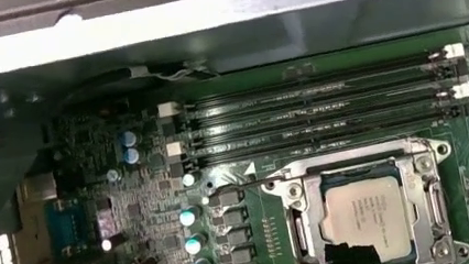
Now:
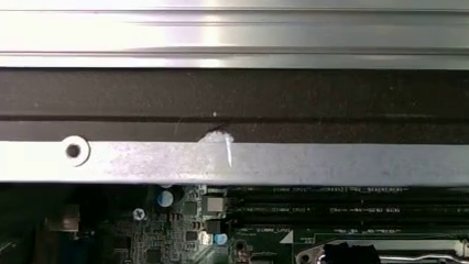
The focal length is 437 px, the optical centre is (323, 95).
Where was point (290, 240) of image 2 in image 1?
[252, 170]
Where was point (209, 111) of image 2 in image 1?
out of view
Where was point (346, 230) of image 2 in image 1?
[300, 150]
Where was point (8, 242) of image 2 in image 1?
out of view
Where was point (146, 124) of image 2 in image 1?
[9, 20]
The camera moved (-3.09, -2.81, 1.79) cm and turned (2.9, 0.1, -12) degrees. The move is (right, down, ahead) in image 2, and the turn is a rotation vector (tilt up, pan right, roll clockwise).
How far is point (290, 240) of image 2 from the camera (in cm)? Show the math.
Same point in image 1: (252, 170)
Lens distortion: small
Corrected for the turn = (252, 170) rotated by (-2.9, -0.1, 12) degrees = (234, 176)
Disparity in y = 176 - 240 = -64 px
Pixels from centre = 176 - 95 = 81 px
Depth = (focal length × move down - pixels from centre × move ahead) / disparity = (437 × (-2.81) - 81 × 1.79) / (-64) = (-1227.97 - 144.99) / (-64) = -1372.96 / (-64) = 21.5 cm
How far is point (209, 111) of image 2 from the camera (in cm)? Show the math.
Same point in image 1: out of view, so can't triangulate
Depth by eye ≈ 6.9 cm
